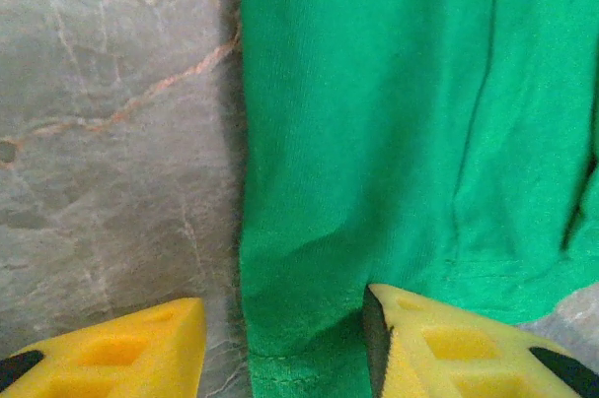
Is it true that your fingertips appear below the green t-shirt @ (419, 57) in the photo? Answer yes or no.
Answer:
Yes
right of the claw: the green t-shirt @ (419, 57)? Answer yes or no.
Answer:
Yes
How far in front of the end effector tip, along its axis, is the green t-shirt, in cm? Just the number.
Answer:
4.6
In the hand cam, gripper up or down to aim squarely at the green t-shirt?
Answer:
up
